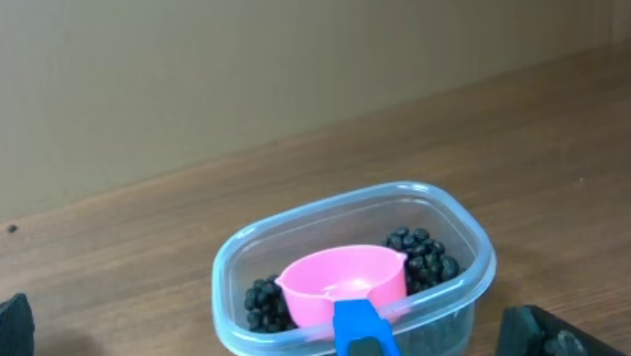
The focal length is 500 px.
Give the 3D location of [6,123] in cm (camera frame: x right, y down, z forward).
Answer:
(-37.2, -6.4, 55.9)

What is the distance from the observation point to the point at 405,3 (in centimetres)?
59.5

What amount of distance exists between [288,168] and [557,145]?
0.901 ft

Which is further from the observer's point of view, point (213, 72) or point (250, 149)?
point (250, 149)

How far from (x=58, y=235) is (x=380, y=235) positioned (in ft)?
1.285

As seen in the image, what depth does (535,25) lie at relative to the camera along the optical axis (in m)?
0.645

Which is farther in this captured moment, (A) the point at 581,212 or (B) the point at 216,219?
(B) the point at 216,219

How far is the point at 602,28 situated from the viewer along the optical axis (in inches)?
26.28

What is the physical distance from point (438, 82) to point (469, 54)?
0.052 metres

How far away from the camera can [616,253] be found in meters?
0.357

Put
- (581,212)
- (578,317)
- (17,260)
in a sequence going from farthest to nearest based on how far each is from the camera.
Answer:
(17,260), (581,212), (578,317)

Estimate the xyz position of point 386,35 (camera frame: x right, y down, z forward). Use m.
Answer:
(0.087, -0.176, 0.610)

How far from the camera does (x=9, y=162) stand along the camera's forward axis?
0.580 metres

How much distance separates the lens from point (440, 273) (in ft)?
1.035

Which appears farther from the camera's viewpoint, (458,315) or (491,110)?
(491,110)

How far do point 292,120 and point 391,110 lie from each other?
0.424ft

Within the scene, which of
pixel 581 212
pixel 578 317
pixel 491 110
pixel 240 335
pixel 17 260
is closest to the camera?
pixel 240 335

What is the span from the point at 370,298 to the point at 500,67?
0.492m

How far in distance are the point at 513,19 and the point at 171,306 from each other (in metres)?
0.533

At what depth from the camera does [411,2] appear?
597mm

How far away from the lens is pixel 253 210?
50.4 cm

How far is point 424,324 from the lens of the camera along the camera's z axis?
0.255 metres

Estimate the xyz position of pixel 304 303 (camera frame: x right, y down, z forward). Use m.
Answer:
(-0.007, 0.069, 0.279)
